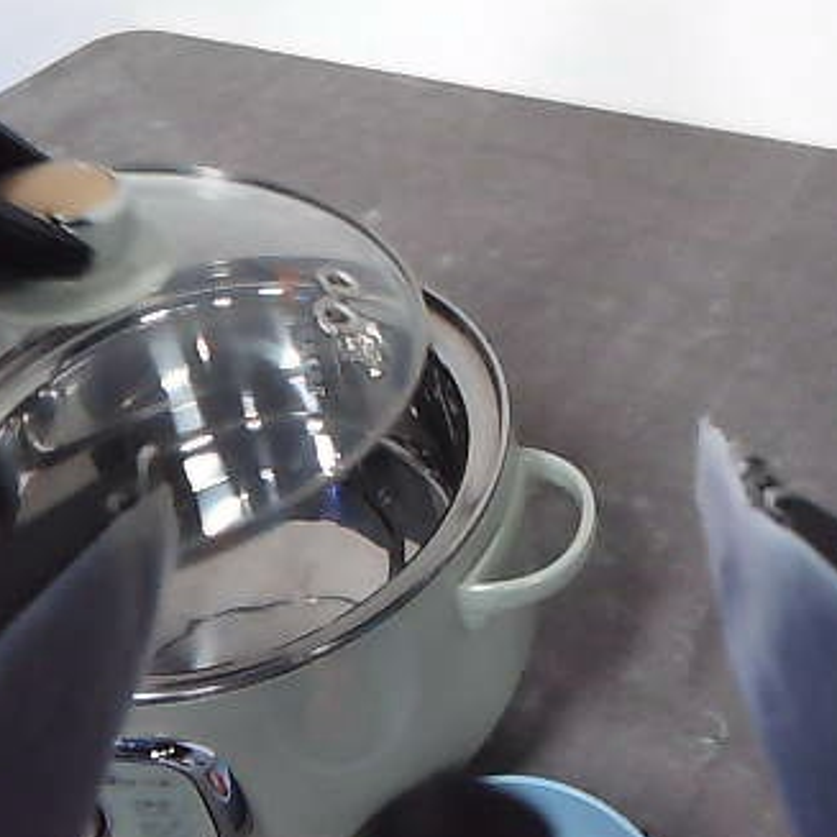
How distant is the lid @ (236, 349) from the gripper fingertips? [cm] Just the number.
40
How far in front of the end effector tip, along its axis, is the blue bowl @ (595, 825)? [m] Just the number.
0.19
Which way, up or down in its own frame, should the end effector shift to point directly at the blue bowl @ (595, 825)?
down
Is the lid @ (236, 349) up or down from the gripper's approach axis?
down
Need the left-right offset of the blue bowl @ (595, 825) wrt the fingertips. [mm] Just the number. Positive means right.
+53
